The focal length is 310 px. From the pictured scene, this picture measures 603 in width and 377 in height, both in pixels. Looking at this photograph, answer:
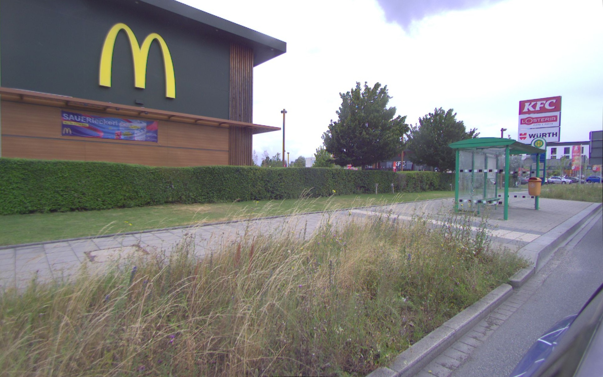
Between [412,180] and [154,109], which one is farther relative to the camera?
[412,180]

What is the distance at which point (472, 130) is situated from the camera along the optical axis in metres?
24.2

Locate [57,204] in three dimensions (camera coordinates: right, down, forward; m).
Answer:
(-6.72, 0.52, 8.71)

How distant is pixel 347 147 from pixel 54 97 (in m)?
13.8

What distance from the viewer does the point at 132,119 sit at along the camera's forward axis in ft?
50.1

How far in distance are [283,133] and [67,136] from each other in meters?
12.9

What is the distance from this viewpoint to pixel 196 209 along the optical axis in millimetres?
9854

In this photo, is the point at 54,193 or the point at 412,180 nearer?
the point at 54,193

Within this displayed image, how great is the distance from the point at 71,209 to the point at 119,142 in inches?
265

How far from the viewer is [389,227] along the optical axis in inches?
204

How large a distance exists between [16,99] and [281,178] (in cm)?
1105

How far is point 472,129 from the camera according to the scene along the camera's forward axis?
24.3m

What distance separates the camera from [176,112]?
51.4 feet

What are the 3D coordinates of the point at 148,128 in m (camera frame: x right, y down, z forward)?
(-7.54, -2.77, 15.76)

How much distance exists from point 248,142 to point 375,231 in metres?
14.7

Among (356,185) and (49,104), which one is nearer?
(49,104)

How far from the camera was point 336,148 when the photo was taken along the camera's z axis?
18.5 meters

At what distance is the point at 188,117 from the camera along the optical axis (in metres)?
16.8

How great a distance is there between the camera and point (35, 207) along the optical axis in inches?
331

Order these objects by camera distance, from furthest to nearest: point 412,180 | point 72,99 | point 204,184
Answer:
point 412,180
point 72,99
point 204,184

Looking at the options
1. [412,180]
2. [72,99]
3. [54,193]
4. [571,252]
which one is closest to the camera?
[571,252]

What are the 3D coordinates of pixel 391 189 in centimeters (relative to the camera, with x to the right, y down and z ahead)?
(581, 28, 1936)

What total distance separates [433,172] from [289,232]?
63.1 ft
